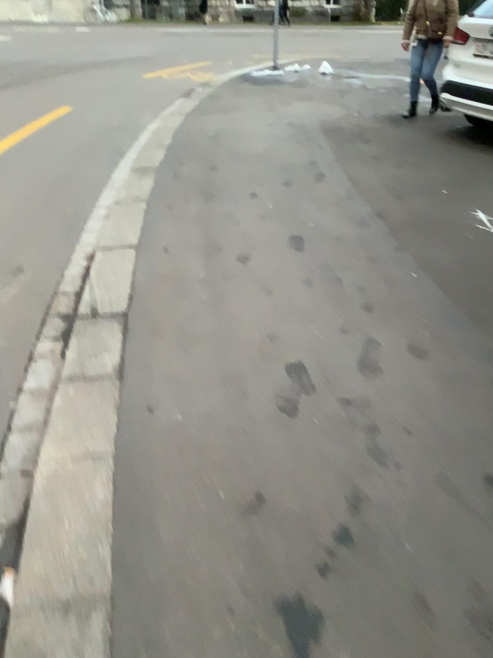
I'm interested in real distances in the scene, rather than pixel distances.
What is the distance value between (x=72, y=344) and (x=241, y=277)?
0.96 metres

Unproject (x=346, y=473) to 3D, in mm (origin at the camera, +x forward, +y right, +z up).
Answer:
(1693, 316, -471)

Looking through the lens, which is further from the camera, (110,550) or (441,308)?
(441,308)

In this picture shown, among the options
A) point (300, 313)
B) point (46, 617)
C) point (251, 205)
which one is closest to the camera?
point (46, 617)

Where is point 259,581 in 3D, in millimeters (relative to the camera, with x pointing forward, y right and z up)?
(1378, 35, -658)

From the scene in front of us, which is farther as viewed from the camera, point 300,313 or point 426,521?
point 300,313

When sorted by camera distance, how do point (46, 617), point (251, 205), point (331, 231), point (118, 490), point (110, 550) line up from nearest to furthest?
point (46, 617), point (110, 550), point (118, 490), point (331, 231), point (251, 205)

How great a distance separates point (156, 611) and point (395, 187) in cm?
372

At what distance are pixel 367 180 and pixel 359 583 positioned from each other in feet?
11.9

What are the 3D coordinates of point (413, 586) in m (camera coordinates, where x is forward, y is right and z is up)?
(1.36, 0.42, -0.66)

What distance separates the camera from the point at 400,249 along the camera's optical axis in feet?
10.6

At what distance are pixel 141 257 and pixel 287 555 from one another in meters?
2.17

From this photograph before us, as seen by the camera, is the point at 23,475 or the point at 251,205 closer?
the point at 23,475

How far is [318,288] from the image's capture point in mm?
2805

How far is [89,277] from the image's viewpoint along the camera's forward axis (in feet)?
9.96

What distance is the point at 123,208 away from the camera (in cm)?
400

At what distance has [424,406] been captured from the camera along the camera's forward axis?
6.46 feet

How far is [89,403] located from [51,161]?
11.9 feet

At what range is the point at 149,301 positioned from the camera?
9.04 feet

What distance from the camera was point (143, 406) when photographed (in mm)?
2016

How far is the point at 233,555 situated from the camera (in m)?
1.44

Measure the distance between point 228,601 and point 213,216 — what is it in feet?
9.26

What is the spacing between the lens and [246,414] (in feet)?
6.41
